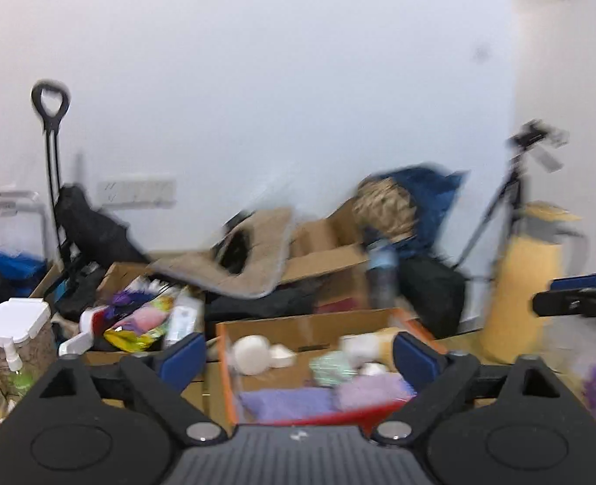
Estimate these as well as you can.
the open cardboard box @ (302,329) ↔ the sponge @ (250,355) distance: 4.5 in.
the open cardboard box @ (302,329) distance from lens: 22.0 in.
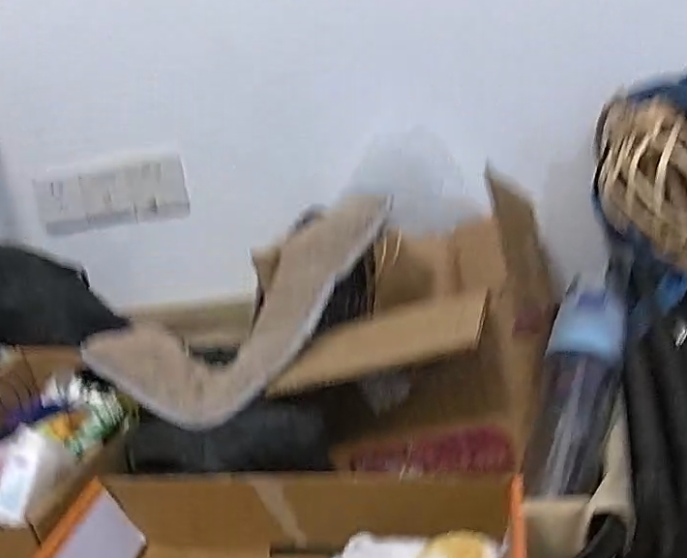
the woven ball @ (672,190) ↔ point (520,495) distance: 18.5 in.
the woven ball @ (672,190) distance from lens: 29.9 in.
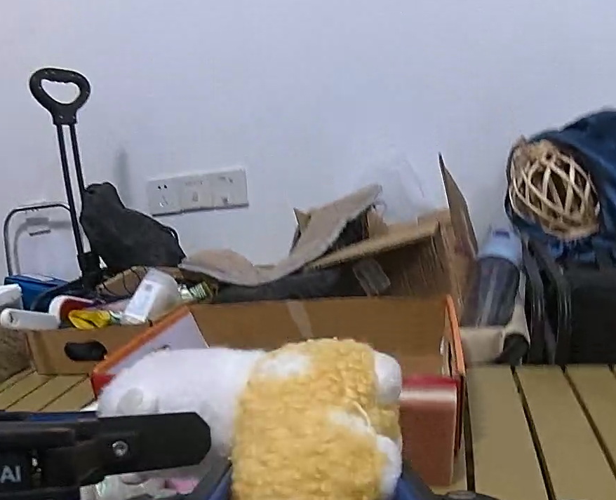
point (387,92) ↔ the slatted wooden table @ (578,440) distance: 34.8 in.
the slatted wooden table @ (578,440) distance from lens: 14.9 in.
